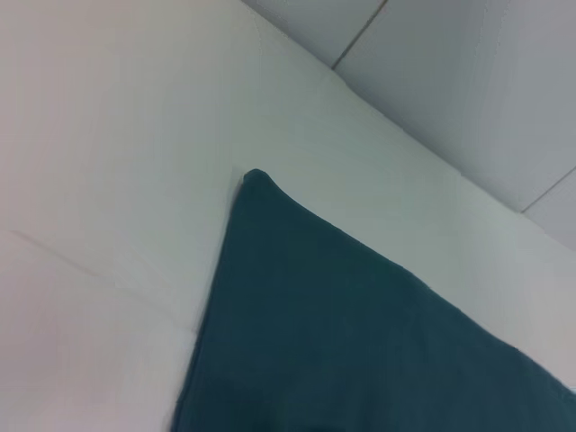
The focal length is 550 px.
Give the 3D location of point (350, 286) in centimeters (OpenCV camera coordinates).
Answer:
(5.4, 5.3, 43.1)

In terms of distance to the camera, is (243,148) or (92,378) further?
(243,148)

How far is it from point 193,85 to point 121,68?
76 mm

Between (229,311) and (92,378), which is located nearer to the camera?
(92,378)

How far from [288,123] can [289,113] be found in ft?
0.08

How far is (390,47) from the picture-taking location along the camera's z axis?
2.539 ft

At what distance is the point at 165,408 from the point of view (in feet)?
0.87

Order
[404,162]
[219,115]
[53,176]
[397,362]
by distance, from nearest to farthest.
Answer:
[53,176]
[397,362]
[219,115]
[404,162]

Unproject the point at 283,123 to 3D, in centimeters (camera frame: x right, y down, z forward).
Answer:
(0.1, -10.1, 57.5)

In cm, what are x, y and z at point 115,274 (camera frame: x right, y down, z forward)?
(-9.1, 3.0, 30.1)

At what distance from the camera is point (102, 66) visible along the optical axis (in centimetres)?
43.9

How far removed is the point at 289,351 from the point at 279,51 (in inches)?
19.33

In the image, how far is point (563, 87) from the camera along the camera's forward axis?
2.501ft

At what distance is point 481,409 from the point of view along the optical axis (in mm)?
427

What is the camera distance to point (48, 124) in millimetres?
353

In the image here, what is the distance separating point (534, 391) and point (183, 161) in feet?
1.22

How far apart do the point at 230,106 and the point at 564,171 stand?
0.56 metres

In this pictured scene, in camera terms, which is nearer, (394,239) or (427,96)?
(394,239)

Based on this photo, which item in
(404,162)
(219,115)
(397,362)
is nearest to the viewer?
(397,362)

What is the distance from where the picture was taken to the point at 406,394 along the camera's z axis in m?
0.38

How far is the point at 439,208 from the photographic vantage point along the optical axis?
2.241 feet

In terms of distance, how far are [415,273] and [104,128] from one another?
307 millimetres

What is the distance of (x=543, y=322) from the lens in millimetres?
634
